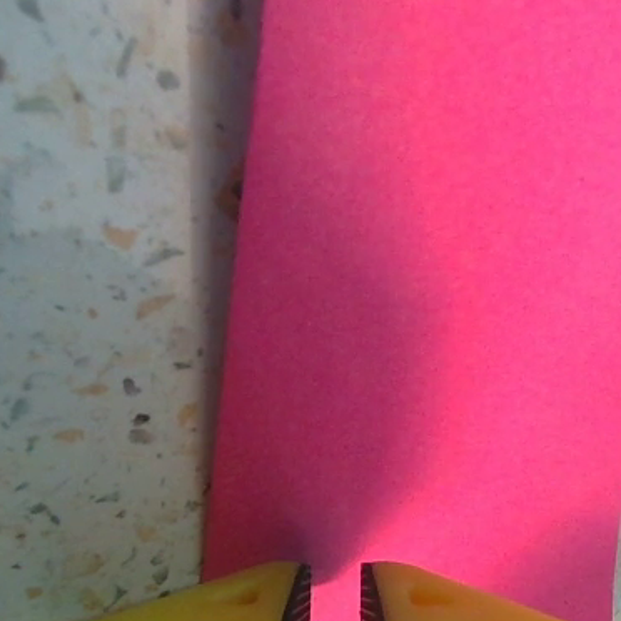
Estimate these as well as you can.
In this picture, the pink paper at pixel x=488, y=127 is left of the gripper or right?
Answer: My answer: right.
